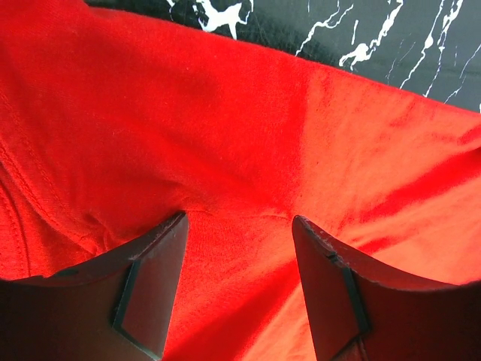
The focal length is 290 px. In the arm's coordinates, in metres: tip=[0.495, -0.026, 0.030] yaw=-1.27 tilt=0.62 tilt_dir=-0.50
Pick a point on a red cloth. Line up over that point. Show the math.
Red cloth: pixel (137, 118)
Where the gripper would land: (227, 210)
Gap right in the image ≈ -0.040 m
Gap up in the image ≈ 0.053 m
Image right, in the arm's axes = (cos(yaw), sin(yaw)) = (cos(-1.27), sin(-1.27)) = (0.296, -0.955)
Image up, in the arm's axes = (-sin(yaw), cos(yaw)) = (0.955, 0.296)
Move = gap right × image right + gap up × image up = -0.040 × (0.296, -0.955) + 0.053 × (0.955, 0.296) = (0.039, 0.054) m
New position = tip + move = (0.495, -0.026) + (0.039, 0.054) = (0.534, 0.028) m
Length of the move = √(0.039² + 0.054²) = 0.067 m
Lined up to begin with (within 0.02 m)? 0.067 ≥ 0.02, so no
